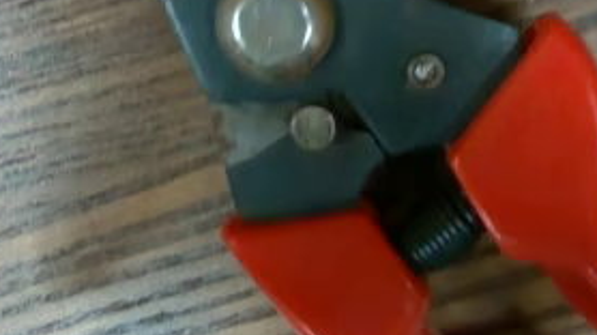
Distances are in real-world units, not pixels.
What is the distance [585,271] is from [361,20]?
0.139 ft

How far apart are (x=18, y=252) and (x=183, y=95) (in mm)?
37

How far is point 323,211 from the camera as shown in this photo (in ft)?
0.297

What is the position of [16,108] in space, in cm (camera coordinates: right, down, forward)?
(-4.0, -0.8, 10.0)

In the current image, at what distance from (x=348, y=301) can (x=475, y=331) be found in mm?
27

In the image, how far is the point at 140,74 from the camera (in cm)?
9.7

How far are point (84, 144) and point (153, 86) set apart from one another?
14 millimetres

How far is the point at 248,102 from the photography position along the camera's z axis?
0.280 ft

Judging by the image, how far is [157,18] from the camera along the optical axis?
0.094 meters

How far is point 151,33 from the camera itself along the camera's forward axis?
9.5 cm

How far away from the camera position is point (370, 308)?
91 mm

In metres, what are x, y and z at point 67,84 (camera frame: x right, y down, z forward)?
(-0.032, -0.012, 0.098)

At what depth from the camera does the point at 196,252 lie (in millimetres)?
106

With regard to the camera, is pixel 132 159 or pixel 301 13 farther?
pixel 132 159

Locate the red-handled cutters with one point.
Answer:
(419, 187)

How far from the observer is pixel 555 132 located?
0.083 m

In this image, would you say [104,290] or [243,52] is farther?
[104,290]
